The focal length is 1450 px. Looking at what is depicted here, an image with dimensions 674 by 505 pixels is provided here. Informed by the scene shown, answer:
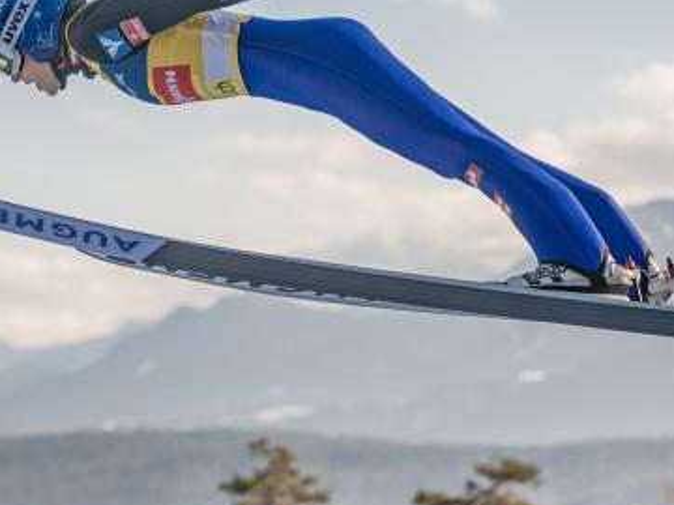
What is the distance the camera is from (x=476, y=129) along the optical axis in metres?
6.99

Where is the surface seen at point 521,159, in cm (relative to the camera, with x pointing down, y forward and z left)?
(-44, 682, -87)

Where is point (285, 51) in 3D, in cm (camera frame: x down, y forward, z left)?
(-99, 716, 25)

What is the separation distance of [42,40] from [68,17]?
0.61 ft

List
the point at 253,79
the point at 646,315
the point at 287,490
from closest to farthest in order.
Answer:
the point at 646,315
the point at 253,79
the point at 287,490

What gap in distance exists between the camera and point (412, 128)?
6.86m

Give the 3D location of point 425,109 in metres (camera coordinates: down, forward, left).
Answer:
(-0.68, 6.86, -0.42)

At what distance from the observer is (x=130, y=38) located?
23.8 feet

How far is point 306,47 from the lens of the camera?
23.3 ft

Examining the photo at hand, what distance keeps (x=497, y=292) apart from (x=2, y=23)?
10.5 feet

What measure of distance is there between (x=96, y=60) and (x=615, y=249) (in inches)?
110

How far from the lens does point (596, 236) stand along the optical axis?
6.62 m

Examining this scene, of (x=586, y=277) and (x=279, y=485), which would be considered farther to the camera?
(x=279, y=485)

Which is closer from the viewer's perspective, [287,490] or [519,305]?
[519,305]

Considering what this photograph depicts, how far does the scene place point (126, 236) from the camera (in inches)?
309

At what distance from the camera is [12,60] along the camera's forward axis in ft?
26.1

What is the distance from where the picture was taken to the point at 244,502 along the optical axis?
5443 centimetres

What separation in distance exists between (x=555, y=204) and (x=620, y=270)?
0.44m

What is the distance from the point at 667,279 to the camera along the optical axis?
6.96 m

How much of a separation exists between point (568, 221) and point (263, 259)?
5.62 feet

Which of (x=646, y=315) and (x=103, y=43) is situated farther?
(x=103, y=43)

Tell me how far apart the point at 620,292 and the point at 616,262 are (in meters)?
0.33

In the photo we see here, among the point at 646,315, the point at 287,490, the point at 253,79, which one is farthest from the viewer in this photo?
the point at 287,490
